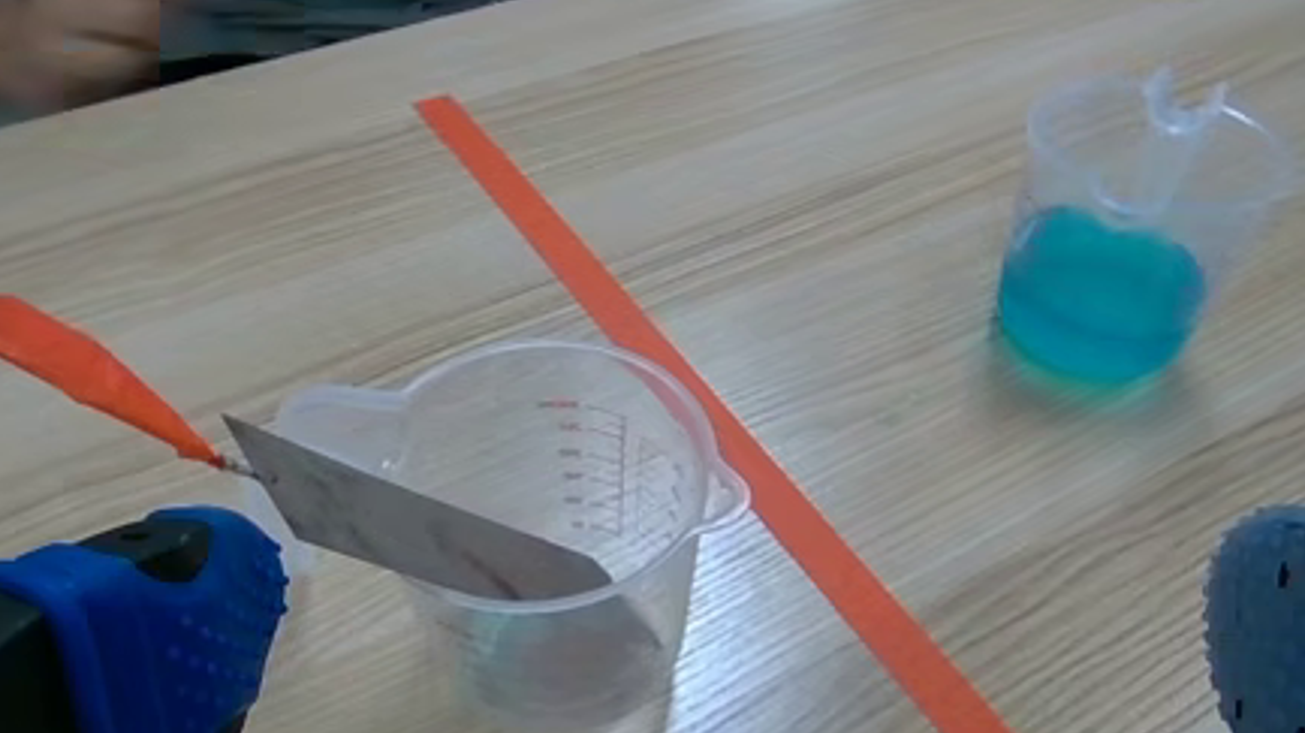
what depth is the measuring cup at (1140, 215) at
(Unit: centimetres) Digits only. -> 40.1
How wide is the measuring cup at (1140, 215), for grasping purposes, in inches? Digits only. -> 3.2
